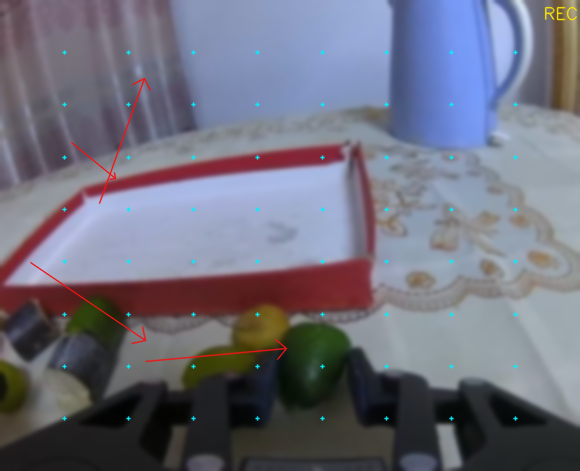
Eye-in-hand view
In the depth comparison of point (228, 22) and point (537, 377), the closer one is point (537, 377).
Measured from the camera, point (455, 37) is 0.35 metres away.
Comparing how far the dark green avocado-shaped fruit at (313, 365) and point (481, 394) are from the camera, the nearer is point (481, 394).
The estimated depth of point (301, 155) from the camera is 0.35 metres.
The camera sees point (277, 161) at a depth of 0.35 metres.
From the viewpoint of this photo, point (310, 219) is 0.29 metres away.
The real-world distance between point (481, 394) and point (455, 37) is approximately 0.42 metres.
